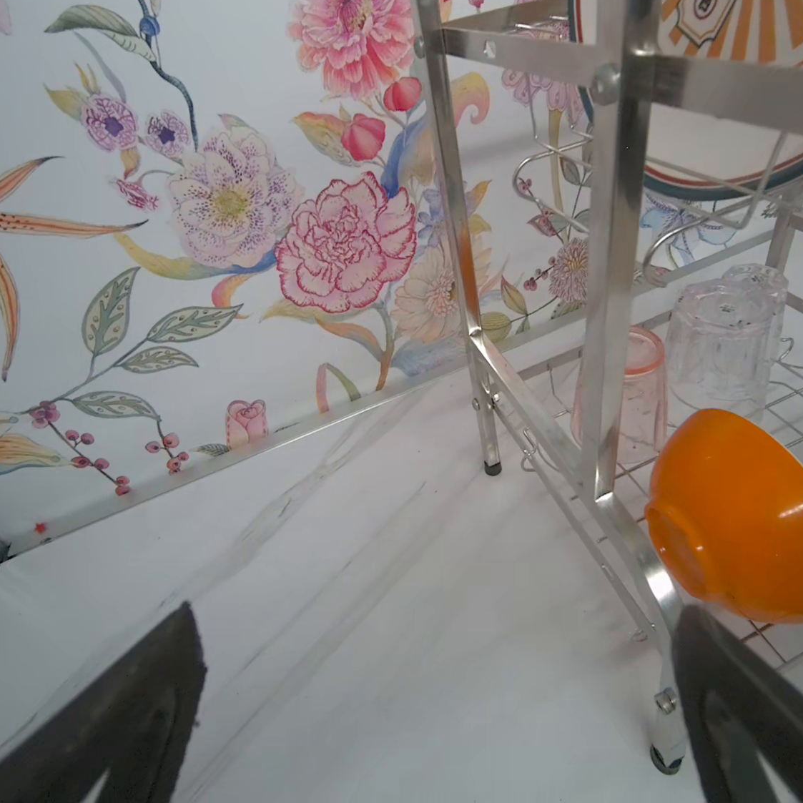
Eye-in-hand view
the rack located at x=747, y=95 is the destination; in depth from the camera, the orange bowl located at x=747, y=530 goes closer
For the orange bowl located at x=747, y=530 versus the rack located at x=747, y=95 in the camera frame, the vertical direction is down.
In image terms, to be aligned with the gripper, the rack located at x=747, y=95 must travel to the left.
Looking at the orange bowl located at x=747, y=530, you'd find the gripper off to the left in this shot.
